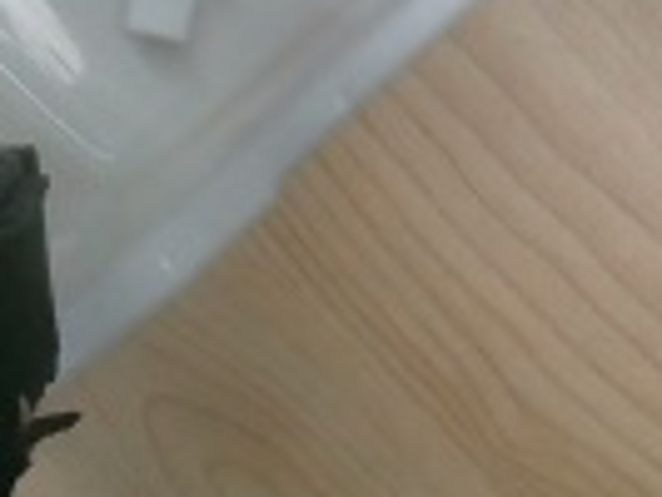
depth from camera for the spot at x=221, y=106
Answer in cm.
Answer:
24.5 centimetres
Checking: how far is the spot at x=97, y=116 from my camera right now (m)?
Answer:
0.245 metres
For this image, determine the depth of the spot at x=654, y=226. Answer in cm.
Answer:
25.7 centimetres
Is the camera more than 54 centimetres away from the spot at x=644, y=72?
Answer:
no
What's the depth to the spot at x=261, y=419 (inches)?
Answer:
10.3 inches
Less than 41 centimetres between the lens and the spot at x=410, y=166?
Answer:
yes
